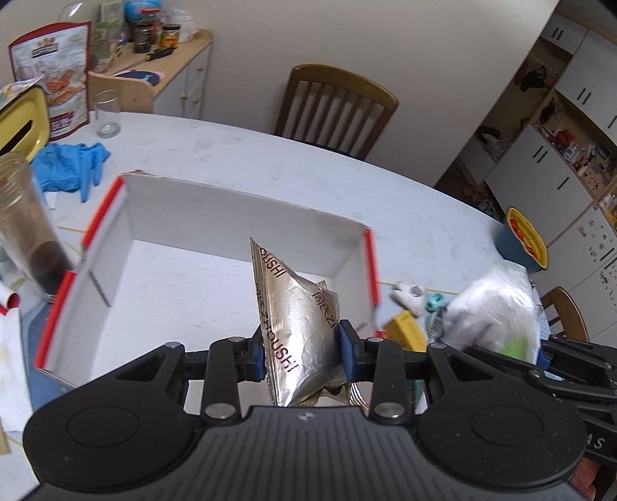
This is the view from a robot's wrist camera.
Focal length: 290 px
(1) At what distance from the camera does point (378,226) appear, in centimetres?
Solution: The depth is 49.5 cm.
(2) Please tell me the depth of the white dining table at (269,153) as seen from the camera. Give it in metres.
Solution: Around 0.511 m.
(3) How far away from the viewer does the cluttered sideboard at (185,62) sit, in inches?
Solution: Roughly 24.6 in from the viewpoint.
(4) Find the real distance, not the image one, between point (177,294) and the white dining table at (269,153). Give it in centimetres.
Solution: Roughly 32.0 cm in a straight line.
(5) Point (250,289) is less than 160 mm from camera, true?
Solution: nope
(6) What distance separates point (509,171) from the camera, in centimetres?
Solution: The camera is 205.8 cm from point (509,171).
